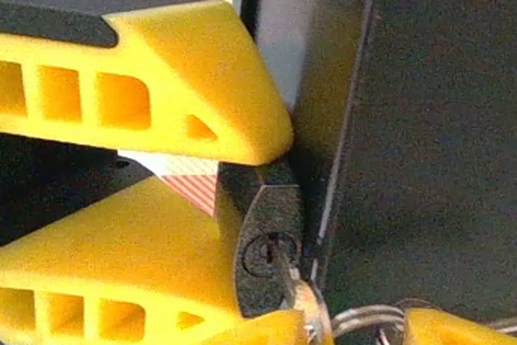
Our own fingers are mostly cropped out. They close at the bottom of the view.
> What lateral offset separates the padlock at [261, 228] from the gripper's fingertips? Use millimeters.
17 mm left, approximately.
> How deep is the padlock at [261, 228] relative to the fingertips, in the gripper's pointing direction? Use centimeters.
That'd be 2.1 cm.
